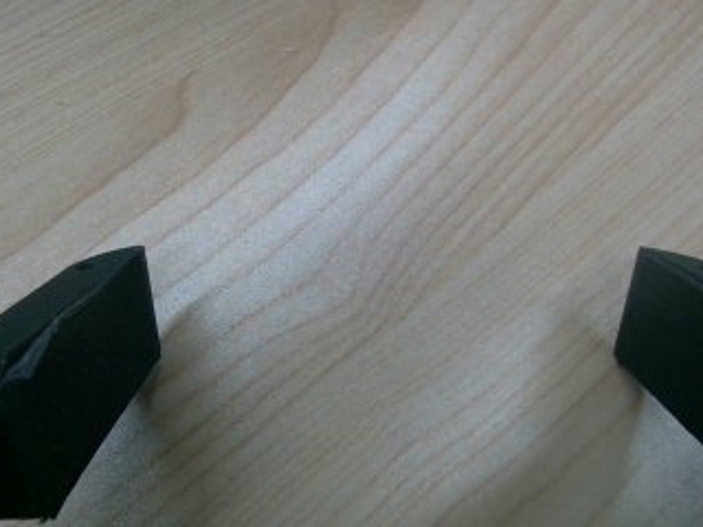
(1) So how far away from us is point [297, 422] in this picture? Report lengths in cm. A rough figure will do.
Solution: 10 cm
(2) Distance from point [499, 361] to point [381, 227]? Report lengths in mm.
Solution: 43 mm
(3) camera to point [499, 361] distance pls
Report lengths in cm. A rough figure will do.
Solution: 11 cm
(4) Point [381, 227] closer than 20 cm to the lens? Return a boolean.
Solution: True
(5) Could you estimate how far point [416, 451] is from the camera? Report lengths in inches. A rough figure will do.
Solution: 4 in
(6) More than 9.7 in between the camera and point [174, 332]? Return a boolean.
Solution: False
